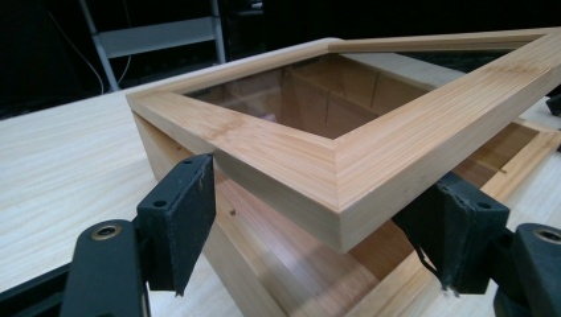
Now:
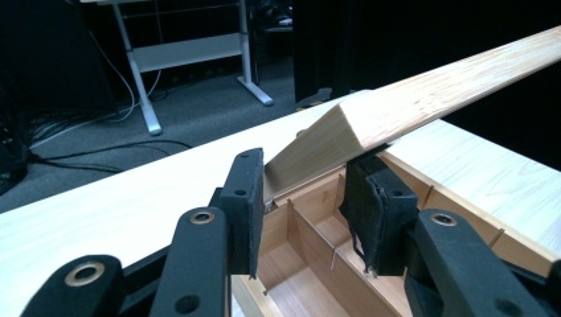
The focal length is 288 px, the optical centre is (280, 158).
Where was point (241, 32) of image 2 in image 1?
[213, 15]
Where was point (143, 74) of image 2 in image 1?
[112, 60]
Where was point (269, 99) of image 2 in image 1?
hidden
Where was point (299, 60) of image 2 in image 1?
[273, 41]
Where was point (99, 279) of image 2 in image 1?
on the gripper
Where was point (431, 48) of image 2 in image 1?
[400, 15]
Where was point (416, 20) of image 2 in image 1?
out of view
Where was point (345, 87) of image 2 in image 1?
hidden
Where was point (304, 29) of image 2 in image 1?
[276, 8]
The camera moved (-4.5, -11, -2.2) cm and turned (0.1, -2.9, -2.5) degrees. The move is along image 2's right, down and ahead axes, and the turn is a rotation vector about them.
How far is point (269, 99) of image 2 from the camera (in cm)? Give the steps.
Match in image 1: hidden, so can't triangulate
Depth by eye ≈ 196.3 cm
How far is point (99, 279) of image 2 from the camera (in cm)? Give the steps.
Match in image 1: it moves with the camera, so can't triangulate
Depth by eye ≈ 5.4 cm
